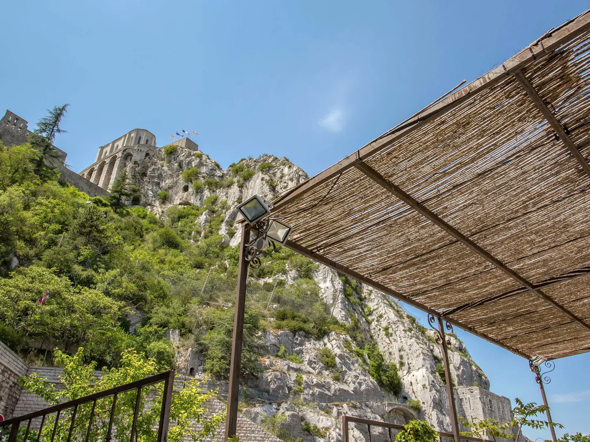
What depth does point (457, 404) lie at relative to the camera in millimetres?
23217

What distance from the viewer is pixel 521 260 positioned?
427 centimetres

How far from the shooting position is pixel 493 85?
2498mm

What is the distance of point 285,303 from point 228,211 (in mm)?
11958

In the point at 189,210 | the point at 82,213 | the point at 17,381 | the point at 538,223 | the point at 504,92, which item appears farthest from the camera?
the point at 189,210

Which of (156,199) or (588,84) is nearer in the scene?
(588,84)

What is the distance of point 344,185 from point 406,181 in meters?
0.49

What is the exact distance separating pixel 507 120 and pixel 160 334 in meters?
17.0

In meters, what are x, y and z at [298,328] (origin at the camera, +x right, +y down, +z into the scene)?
(0.18, 5.67, 21.87)

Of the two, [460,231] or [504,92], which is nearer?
[504,92]

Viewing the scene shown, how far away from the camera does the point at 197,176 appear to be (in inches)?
1544

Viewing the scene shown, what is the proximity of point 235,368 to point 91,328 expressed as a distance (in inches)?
521

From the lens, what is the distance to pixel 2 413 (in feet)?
33.7

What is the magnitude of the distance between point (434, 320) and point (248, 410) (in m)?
11.6

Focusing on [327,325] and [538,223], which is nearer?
[538,223]

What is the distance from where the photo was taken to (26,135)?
30178mm

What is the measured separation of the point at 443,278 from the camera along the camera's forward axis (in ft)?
15.0

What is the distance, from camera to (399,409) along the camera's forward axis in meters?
20.6

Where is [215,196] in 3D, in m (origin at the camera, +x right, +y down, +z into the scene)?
(-7.10, -2.22, 37.30)

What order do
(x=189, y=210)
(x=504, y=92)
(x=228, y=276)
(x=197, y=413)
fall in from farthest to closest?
(x=189, y=210) > (x=228, y=276) > (x=197, y=413) > (x=504, y=92)

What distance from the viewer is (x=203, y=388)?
15.1m

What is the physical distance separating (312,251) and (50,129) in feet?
114

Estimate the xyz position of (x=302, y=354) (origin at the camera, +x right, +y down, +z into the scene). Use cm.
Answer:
(37, 662, 2062)
